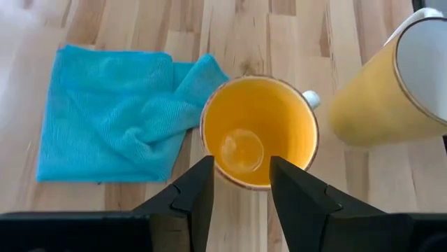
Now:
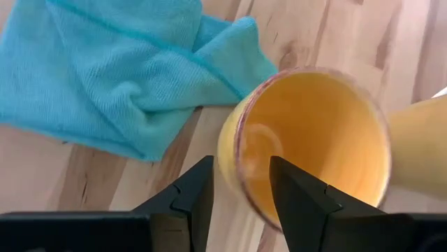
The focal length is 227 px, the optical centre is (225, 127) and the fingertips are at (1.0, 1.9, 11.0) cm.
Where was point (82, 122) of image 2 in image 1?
[107, 164]
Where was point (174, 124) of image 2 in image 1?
[173, 146]
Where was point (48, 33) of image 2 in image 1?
[72, 110]
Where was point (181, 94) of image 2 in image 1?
[172, 124]
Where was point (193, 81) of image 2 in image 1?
[177, 112]
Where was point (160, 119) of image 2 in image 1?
[161, 146]
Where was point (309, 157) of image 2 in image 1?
[280, 146]
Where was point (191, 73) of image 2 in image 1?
[174, 107]
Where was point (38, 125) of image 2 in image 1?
[78, 175]
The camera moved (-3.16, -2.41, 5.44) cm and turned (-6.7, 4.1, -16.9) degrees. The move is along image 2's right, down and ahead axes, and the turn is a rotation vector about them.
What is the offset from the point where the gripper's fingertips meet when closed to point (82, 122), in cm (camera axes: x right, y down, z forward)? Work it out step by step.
Match in image 1: (107, 164)
Lens distortion: small
Corrected for the turn = (107, 164) rotated by (6.7, -4.1, 16.9) degrees = (84, 99)
Disparity in y = 99 − 122 = -23 px
Pixels from centre = 99 − 127 = -28 px
Depth = (focal length × move down − pixels from centre × move ahead) / disparity = (227 × (-2.41) − (-28) × 5.44) / (-23) = (-547.07 − (-152.32)) / (-23) = -394.75 / (-23) = 17.2 cm
Right of the camera = (x − centre x) × depth / focal length = (82 − 225) × 17.2 / 227 = -10.8 cm
Down from the camera = (y − centre y) × depth / focal length = (122 − 127) × 17.2 / 227 = -0.4 cm
From the fingertips = (right, down, depth) − fingertips = (-10.8, -0.4, 17.2) − (1.0, 1.9, 11.0) = (-11.8, -2.3, 6.2) cm
Would the fingertips close on that exact spot? no
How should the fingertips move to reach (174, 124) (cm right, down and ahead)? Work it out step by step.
Match in image 1: (173, 146)
Lens distortion: small
Corrected for the turn = (173, 146) rotated by (6.7, -4.1, 16.9) degrees = (156, 101)
Disparity in y = 101 − 124 = -23 px
Pixels from centre = 101 − 127 = -26 px
Depth = (focal length × move down − pixels from centre × move ahead) / disparity = (227 × (-2.41) − (-26) × 5.44) / (-23) = (-547.07 − (-141.44)) / (-23) = -405.63 / (-23) = 17.6 cm
Right of the camera = (x − centre x) × depth / focal length = (174 − 225) × 17.6 / 227 = -4.0 cm
Down from the camera = (y − centre y) × depth / focal length = (124 − 127) × 17.6 / 227 = -0.2 cm
From the fingertips = (right, down, depth) − fingertips = (-4.0, -0.2, 17.6) − (1.0, 1.9, 11.0) = (-5.0, -2.1, 6.6) cm
Would the fingertips close on that exact spot? no
